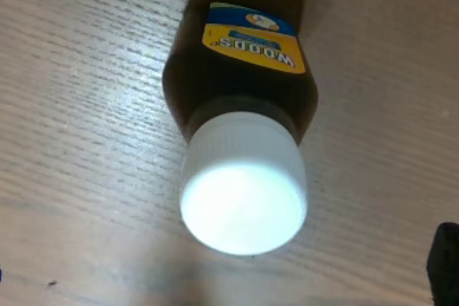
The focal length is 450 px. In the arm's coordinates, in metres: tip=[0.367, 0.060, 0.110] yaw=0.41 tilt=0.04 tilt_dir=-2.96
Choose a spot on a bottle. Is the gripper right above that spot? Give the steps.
Bottle: at (237, 79)
Going straight down, the gripper lands at: (200, 214)
Gap right in the picture ≈ 0.009 m
Gap up in the picture ≈ 0.018 m
Picture right, in the arm's axes = (cos(yaw), sin(yaw)) = (cos(0.41), sin(0.41)) = (0.917, 0.399)
Picture up, in the arm's axes = (-sin(yaw), cos(yaw)) = (-0.399, 0.917)
Move = gap right × picture right + gap up × picture up = 0.009 × (0.917, 0.399) + 0.018 × (-0.399, 0.917) = (0.001, 0.020) m
New position = tip + move = (0.367, 0.060) + (0.001, 0.020) = (0.368, 0.080) m
Length of the move = √(0.001² + 0.020²) = 0.02002 m
Lined up (within 0.02 m)? 0.02002 ≥ 0.02, so no
